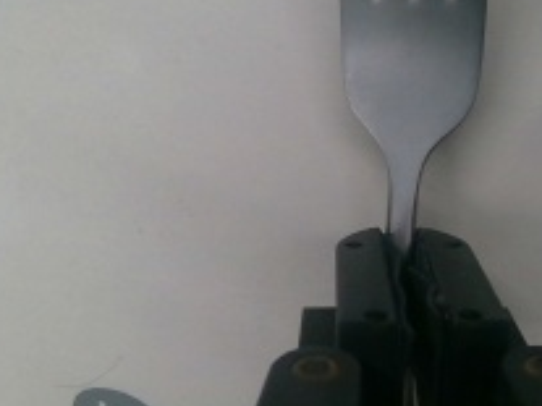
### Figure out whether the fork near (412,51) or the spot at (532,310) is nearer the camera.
the fork near (412,51)

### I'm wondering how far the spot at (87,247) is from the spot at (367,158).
70 mm

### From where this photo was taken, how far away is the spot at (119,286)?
139 mm

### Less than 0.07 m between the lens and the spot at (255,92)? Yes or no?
no

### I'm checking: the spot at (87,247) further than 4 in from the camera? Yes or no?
yes

